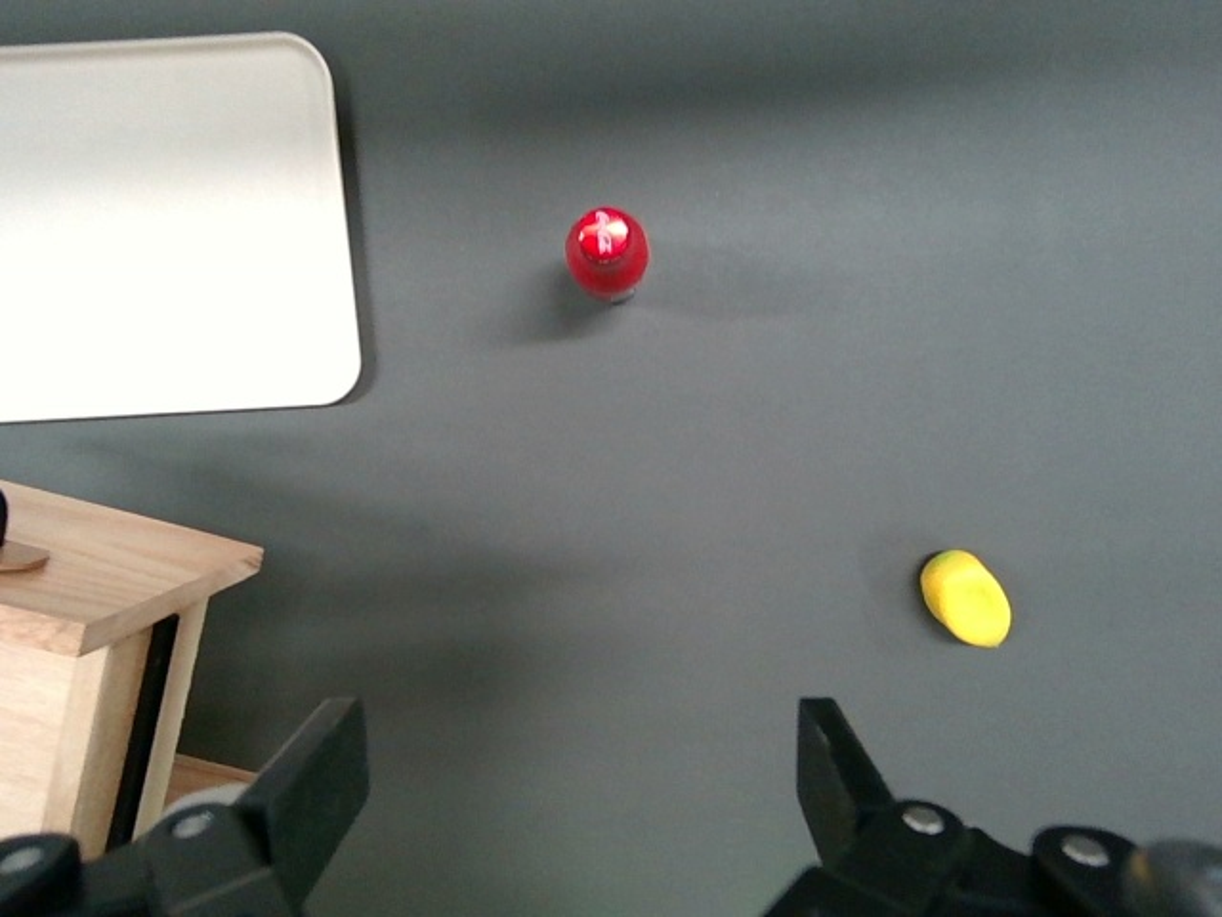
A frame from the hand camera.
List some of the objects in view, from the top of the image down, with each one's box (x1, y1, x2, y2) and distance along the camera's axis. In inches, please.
white tray: [0, 32, 361, 422]; 22.1 in
red ball: [565, 206, 649, 304]; 15.6 in
wooden box: [0, 481, 262, 856]; 12.6 in
yellow oval object: [920, 550, 1012, 648]; 22.5 in

